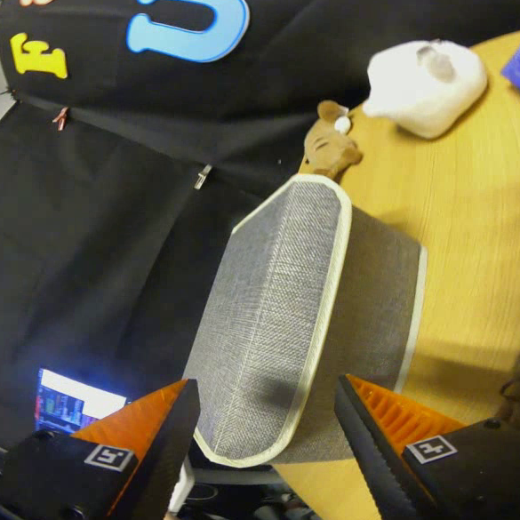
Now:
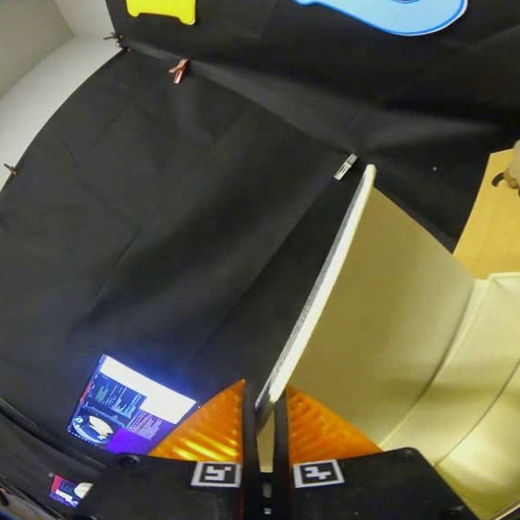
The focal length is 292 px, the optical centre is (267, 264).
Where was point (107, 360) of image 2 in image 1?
[45, 373]
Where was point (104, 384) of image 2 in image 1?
[49, 396]
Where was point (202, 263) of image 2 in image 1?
[100, 279]
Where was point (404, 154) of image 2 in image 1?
[251, 156]
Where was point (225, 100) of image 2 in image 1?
[99, 139]
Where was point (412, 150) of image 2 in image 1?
[256, 151]
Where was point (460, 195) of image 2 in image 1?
hidden
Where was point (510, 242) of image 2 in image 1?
hidden
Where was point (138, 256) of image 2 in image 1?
[50, 282]
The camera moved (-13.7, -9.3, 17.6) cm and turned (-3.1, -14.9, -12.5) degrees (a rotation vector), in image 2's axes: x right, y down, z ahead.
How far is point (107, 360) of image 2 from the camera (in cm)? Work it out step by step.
Match in image 1: (45, 373)
Lens distortion: too large to triangulate
Depth ≈ 71.6 cm
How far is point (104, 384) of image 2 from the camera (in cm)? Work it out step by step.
Match in image 1: (49, 396)
Lens distortion: too large to triangulate
Depth ≈ 71.2 cm
